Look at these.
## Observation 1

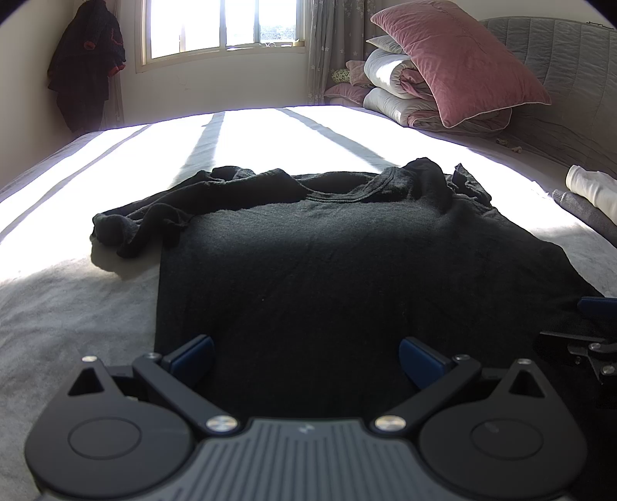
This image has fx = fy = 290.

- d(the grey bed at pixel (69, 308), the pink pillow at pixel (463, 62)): 993 mm
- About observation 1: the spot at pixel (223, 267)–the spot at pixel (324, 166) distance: 268 mm
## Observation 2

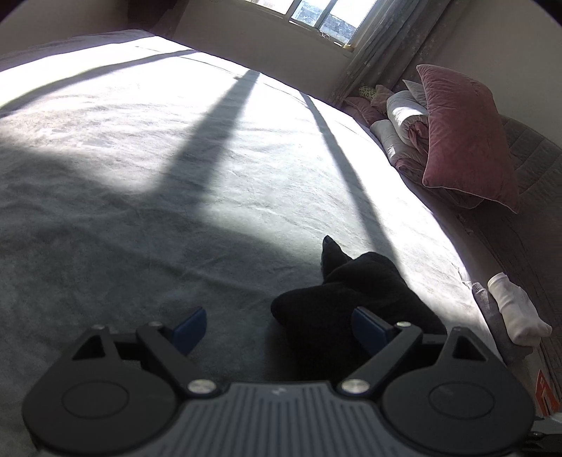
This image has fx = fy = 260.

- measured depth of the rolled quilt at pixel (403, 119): 838 mm
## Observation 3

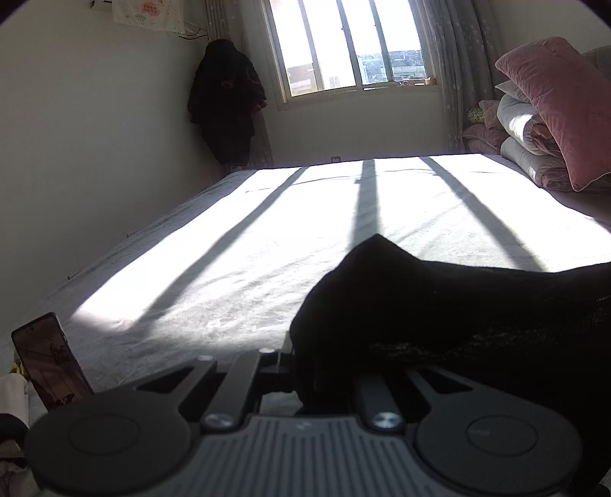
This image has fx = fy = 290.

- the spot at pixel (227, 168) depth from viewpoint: 2146 mm
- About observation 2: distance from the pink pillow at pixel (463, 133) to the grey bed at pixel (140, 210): 941 mm
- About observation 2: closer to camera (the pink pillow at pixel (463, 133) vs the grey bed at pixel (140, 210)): the grey bed
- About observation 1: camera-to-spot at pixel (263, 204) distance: 279 mm
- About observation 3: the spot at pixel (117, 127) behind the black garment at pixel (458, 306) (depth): 1218 mm
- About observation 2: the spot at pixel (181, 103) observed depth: 411 mm
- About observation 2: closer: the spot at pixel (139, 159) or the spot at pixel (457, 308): the spot at pixel (139, 159)
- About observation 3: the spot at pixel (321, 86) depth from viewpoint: 2160 mm
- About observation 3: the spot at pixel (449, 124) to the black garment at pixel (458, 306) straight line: 2330 mm
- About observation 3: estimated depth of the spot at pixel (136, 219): 1527 mm
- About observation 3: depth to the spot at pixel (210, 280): 515 mm
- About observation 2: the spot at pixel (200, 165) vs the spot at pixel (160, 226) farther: the spot at pixel (200, 165)
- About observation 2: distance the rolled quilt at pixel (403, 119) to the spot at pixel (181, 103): 816 mm
